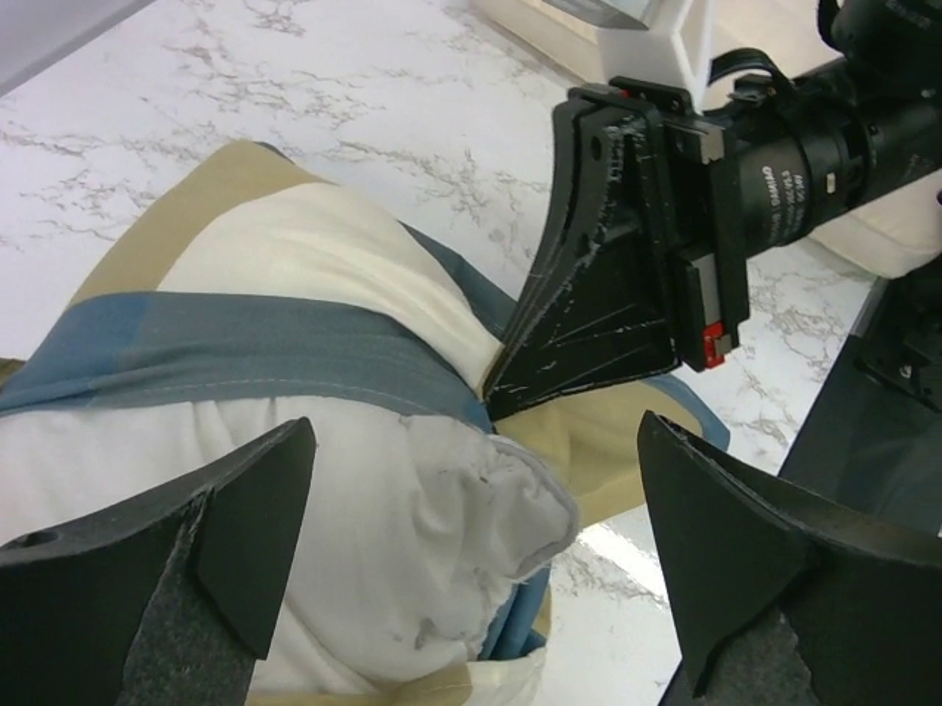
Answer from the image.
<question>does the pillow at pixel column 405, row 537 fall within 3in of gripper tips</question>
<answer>yes</answer>
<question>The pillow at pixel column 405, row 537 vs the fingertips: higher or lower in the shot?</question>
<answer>lower</answer>
